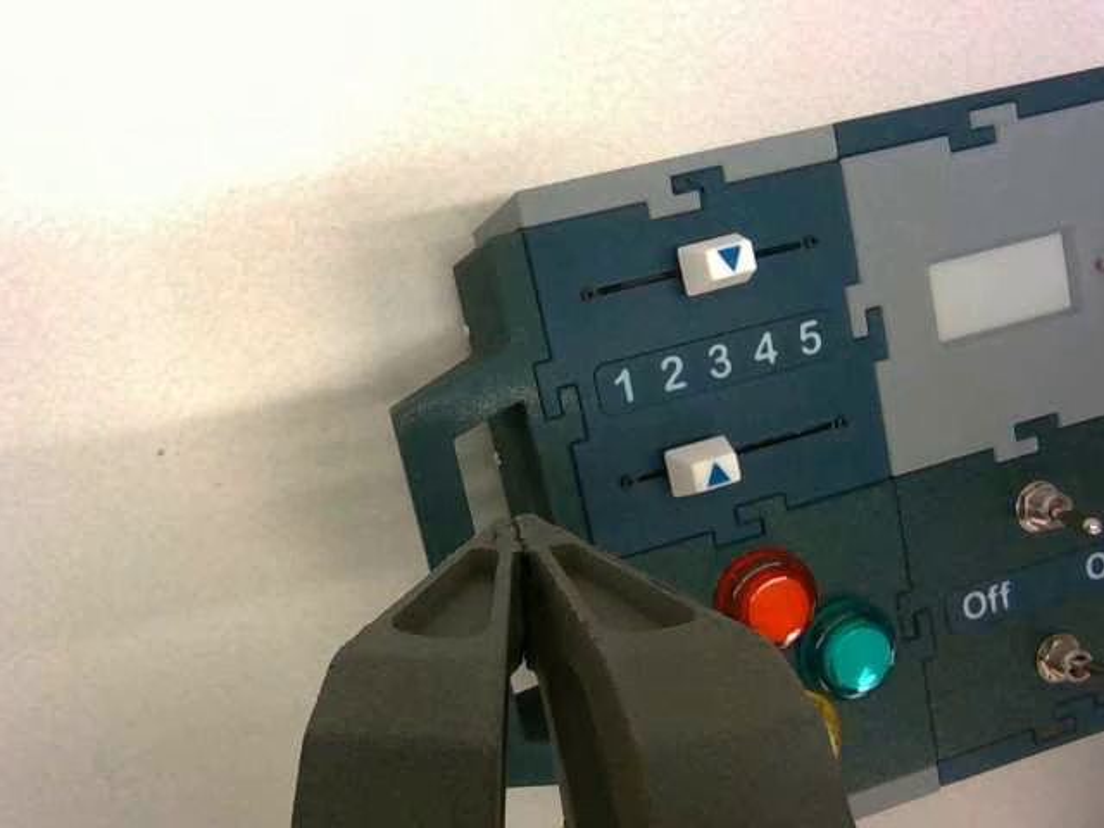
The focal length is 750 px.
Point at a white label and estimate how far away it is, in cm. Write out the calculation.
Pixel: (1001, 287)
Edges: (990, 248), (1010, 325)
Apparent size = √((1010 − 990)² + (325 − 248)²) = 80 px
Physical size ≈ 2.6 cm
Distance = focal length × physical size ÷ apparent size = 750 × 2.6 ÷ 80 = 24.4 cm
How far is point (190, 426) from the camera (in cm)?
28.6
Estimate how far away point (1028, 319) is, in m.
0.240
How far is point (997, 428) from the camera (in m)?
0.241
